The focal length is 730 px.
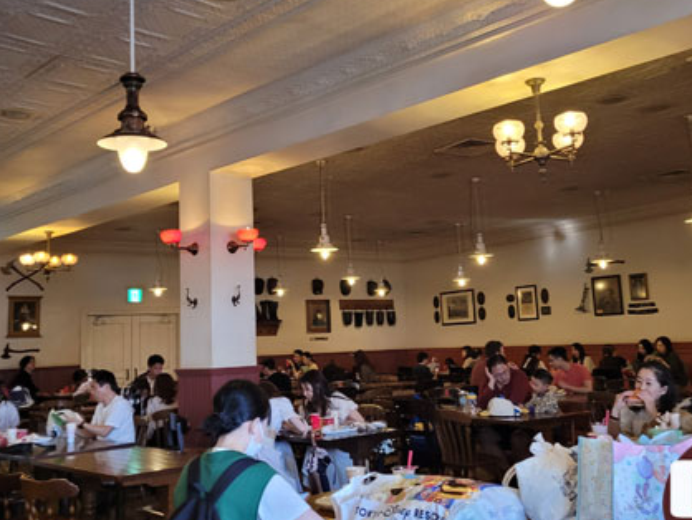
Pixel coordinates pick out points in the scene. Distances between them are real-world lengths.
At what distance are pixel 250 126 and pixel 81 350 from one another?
9.32 meters

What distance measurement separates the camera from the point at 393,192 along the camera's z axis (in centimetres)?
1103

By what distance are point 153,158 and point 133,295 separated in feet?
26.5

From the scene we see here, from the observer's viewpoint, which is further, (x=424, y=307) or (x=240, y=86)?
(x=424, y=307)

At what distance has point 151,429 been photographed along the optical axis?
771 centimetres

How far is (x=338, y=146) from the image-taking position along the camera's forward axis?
6.08m

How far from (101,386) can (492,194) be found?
719 cm

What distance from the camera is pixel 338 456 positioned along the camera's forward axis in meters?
5.72

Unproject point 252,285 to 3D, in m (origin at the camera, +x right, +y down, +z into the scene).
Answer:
(-0.91, 0.25, 7.03)

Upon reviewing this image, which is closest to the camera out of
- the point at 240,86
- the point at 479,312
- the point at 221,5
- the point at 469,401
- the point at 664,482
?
the point at 664,482

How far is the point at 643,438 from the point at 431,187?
8.33 metres

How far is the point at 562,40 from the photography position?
4341 mm

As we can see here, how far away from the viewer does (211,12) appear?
4.89 meters

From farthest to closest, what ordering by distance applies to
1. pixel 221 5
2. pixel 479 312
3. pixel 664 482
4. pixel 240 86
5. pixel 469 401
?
pixel 479 312
pixel 469 401
pixel 240 86
pixel 221 5
pixel 664 482

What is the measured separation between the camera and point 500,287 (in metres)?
16.2

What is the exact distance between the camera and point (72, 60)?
5.56 m

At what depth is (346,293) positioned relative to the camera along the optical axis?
17.6m

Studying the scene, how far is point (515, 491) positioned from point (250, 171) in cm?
474

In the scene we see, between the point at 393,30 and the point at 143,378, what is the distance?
6853mm

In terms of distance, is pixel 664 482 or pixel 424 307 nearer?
pixel 664 482

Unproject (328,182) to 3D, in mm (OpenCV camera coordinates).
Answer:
(-244, -1073, 10089)

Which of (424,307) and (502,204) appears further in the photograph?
(424,307)

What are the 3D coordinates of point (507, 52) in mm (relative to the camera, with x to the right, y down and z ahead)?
(1021, -1316, 4599)
